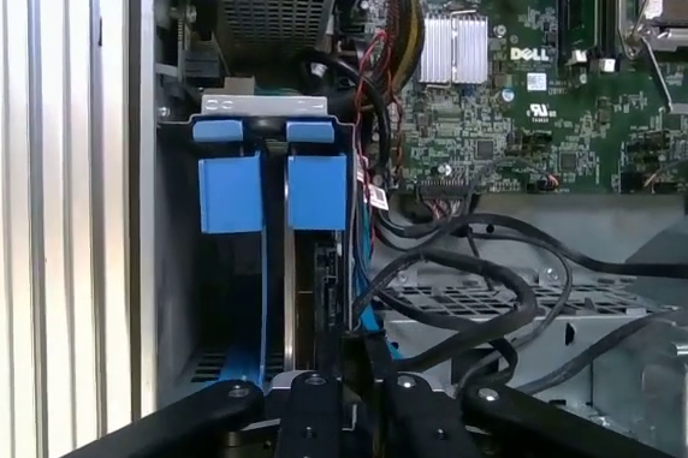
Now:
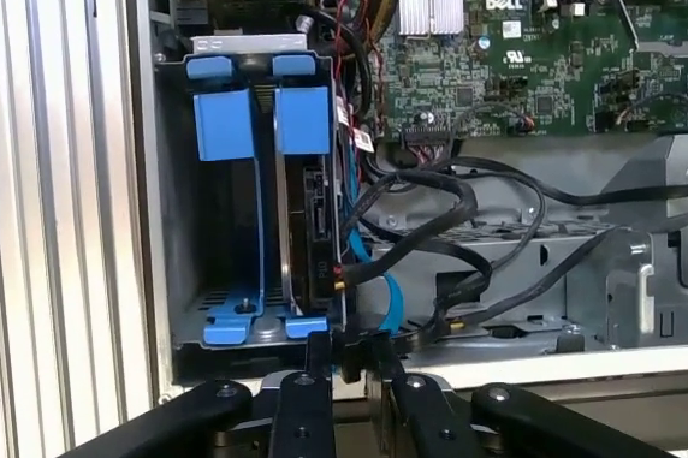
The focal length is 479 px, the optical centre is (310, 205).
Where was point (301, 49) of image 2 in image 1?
[320, 114]
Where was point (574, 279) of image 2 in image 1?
[602, 364]
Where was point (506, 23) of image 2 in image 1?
[531, 75]
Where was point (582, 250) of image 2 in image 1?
[615, 336]
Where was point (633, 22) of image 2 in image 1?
[665, 80]
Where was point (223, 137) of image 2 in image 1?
[228, 207]
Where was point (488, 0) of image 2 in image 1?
[514, 50]
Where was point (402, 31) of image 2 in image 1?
[422, 79]
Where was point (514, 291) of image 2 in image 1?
[537, 375]
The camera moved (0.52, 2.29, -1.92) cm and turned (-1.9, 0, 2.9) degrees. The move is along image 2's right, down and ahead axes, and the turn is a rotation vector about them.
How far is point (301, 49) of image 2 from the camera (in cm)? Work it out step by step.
Match in image 1: (320, 114)
Lens distortion: small
Without the rotation = (320, 114) rotated by (1.9, 0, -2.9) degrees = (315, 97)
Parallax in y = 97 − 49 = 48 px
Pixels from centre = 97 − 205 = -108 px
Depth = (focal length × move down − pixels from centre × move ahead) ÷ parallax = (479 × 2.29 − (-108) × (-1.92)) ÷ 48 = (1096.91 − 207.36) ÷ 48 = 889.55 ÷ 48 = 18.5 cm
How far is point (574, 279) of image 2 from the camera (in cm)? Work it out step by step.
Match in image 1: (602, 364)
Lens distortion: small
Without the rotation = (602, 364) rotated by (1.9, 0, -2.9) degrees = (606, 332)
Parallax in y = 332 − 279 = 53 px
Pixels from centre = 332 − 205 = 127 px
Depth = (focal length × move down − pixels from centre × move ahead) ÷ parallax = (479 × 2.29 − 127 × (-1.92)) ÷ 53 = (1096.91 − (-243.84)) ÷ 53 = 1340.75 ÷ 53 = 25.3 cm
